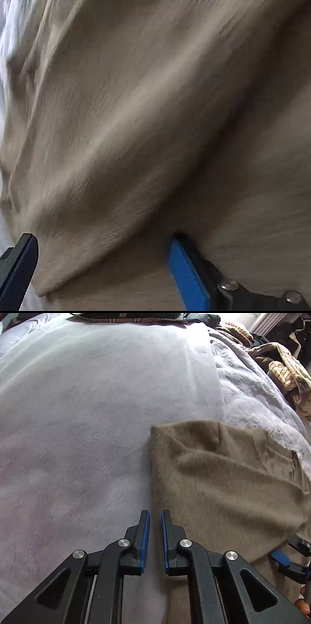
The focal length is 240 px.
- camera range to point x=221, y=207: 8.8 cm
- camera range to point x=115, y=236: 12.0 cm
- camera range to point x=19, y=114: 19.5 cm
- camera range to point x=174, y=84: 8.2 cm
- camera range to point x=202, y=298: 7.1 cm
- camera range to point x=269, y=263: 7.1 cm
